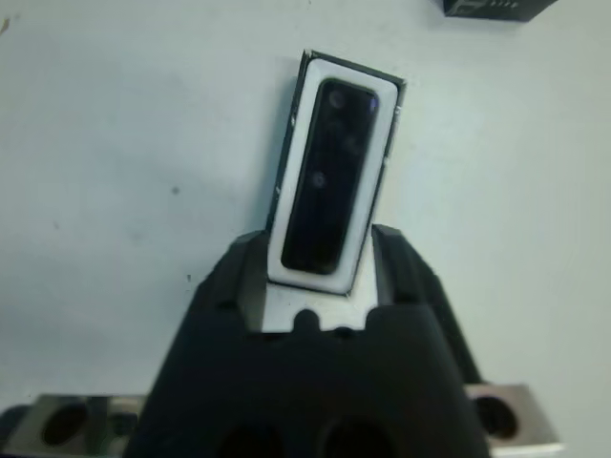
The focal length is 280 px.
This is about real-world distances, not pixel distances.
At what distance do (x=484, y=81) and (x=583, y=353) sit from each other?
197 mm

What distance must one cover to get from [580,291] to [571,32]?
0.164 m

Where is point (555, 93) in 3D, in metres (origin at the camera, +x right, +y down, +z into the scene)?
(0.144, -0.091, 0.166)

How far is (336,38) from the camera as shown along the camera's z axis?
0.143 m

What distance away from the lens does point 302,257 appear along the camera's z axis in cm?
13.4

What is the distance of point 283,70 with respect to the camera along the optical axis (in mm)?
142

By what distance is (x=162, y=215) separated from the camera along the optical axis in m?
0.141

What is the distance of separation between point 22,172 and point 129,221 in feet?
0.171

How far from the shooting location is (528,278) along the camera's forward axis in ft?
0.587

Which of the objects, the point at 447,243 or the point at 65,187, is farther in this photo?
the point at 447,243

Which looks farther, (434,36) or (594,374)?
(594,374)

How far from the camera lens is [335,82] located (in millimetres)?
126

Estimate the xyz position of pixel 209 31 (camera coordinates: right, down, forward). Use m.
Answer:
(-0.051, -0.102, 0.134)

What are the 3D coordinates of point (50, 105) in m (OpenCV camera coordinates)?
(-0.123, -0.065, 0.127)

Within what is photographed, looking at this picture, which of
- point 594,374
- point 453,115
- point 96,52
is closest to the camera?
point 96,52

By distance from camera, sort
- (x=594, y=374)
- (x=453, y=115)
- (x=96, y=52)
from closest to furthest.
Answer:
(x=96, y=52)
(x=453, y=115)
(x=594, y=374)

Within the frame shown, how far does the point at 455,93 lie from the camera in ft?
0.513

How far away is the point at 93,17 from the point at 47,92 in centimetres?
4.1

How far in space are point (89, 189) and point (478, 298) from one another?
22.1 cm

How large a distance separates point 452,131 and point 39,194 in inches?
8.36

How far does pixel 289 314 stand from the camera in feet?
0.516

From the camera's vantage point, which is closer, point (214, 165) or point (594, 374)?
point (214, 165)

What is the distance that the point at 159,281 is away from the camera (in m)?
0.144
